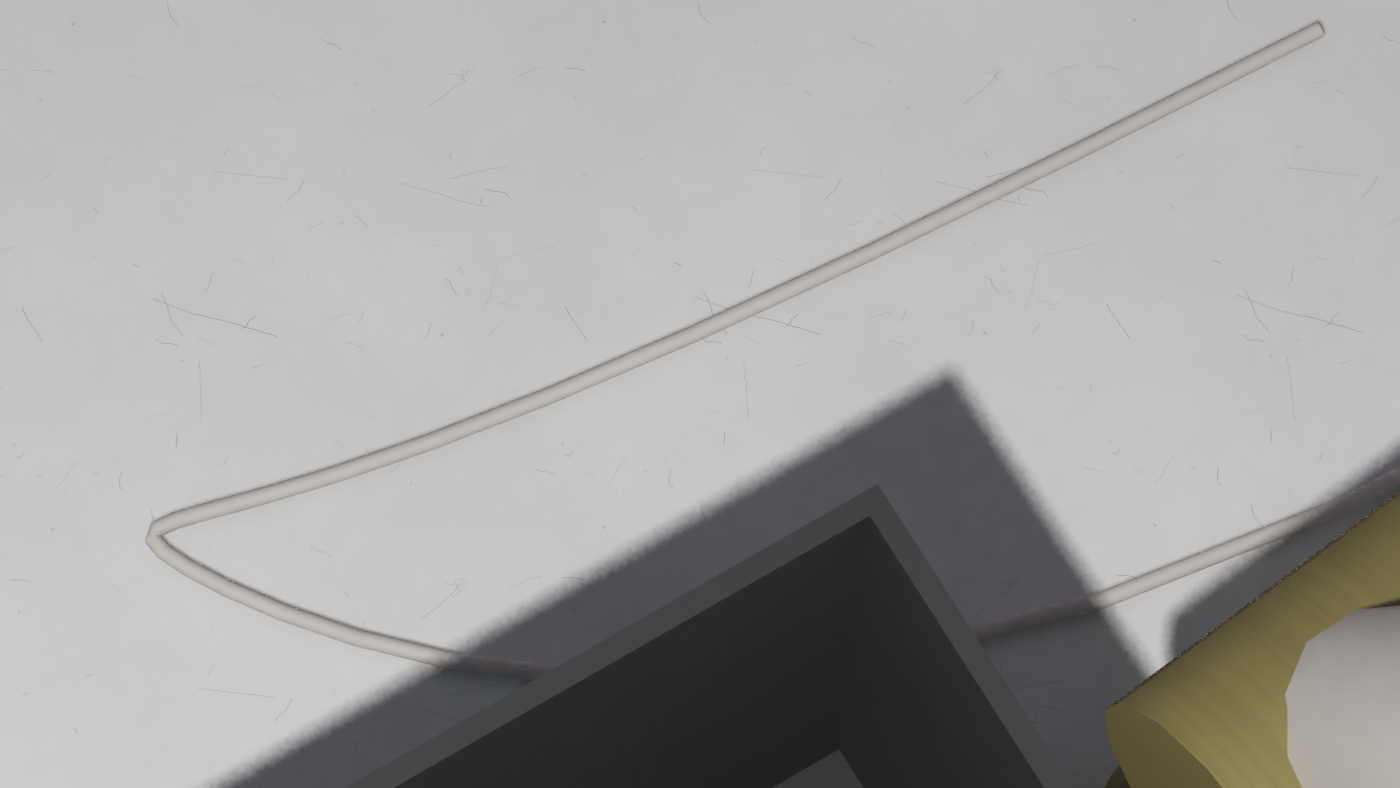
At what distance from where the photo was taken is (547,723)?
1.180 meters

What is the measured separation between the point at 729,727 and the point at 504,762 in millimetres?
112

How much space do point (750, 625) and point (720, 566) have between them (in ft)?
0.648

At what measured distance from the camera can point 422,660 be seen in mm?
1388

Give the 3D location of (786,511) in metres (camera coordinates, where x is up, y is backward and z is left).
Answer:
(-0.034, -1.408, -0.025)

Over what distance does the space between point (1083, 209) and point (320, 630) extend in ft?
0.856

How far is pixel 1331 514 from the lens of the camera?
4.608 ft

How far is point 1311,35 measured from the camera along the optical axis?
4.773ft

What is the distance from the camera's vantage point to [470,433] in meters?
1.412

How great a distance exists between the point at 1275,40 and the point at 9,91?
0.383 metres

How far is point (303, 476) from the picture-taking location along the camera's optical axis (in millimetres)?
1406

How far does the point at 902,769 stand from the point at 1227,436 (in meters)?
0.173

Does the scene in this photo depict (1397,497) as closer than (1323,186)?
Yes

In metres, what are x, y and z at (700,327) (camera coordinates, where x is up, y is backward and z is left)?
(0.020, -1.422, 0.000)

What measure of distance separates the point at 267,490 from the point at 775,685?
0.661 feet

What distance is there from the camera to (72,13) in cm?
145.9

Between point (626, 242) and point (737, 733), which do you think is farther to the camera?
point (626, 242)

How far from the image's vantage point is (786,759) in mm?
1356

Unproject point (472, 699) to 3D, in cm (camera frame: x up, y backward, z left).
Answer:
(-8.8, -138.9, 6.6)

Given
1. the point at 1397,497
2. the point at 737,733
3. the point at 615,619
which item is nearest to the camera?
the point at 1397,497

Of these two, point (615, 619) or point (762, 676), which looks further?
point (615, 619)

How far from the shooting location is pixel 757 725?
1302 millimetres

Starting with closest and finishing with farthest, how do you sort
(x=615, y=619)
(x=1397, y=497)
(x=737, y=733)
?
(x=1397, y=497) → (x=737, y=733) → (x=615, y=619)
